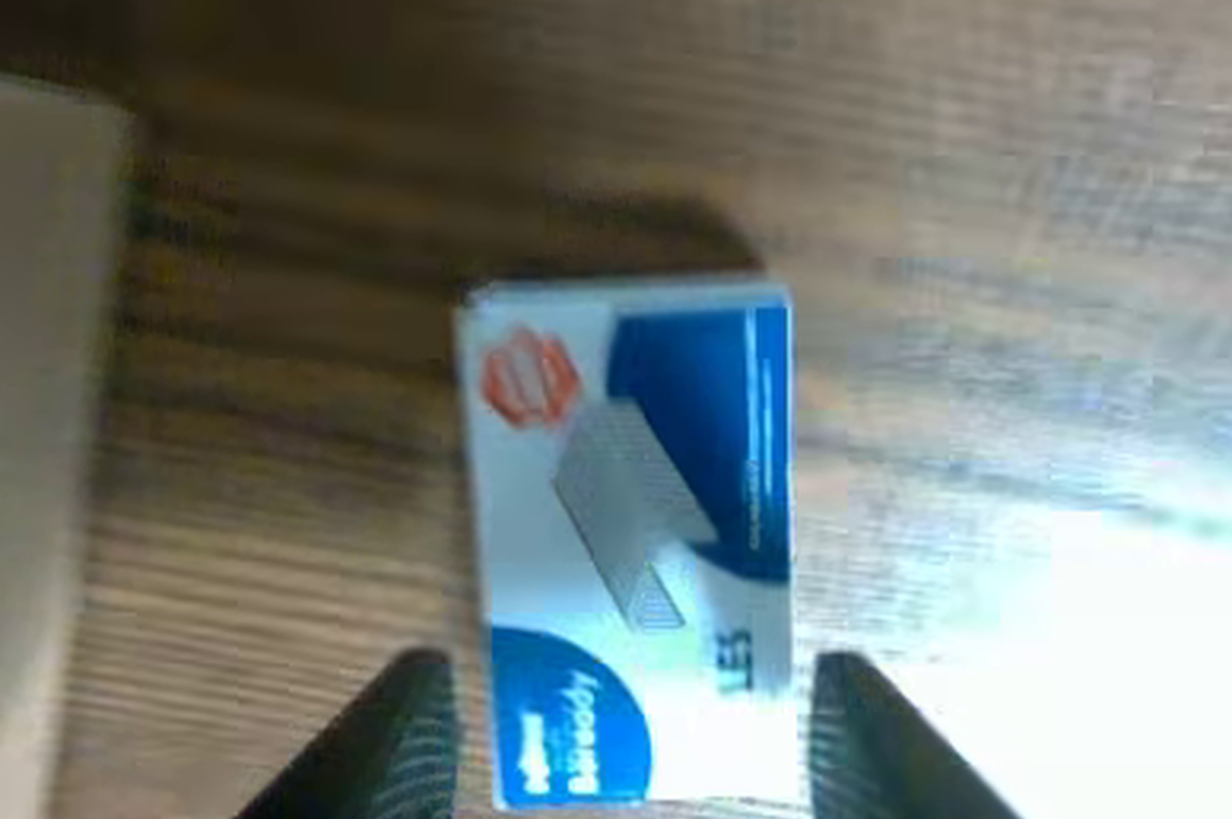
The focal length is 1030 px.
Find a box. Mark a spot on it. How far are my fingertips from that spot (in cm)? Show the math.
Where the fingertips would meet: at (633, 695), depth ~ 9.5 cm
Box: at (627, 372), depth ~ 9.5 cm
Ahead = object depth - fingertip depth = 9.5 - 9.5 = 0.0 cm
Right of the fingertips ~ -0.1 cm
Down from the fingertips ~ -3.0 cm
Straight-line distance = sqrt(ahead**2 + right**2 + down**2) = sqrt(0.0**2 + (-0.1)**2 + (-3.0)**2) = 3.0 cm
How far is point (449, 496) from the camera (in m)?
0.115
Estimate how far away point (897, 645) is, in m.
0.115
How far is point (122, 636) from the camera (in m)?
0.121
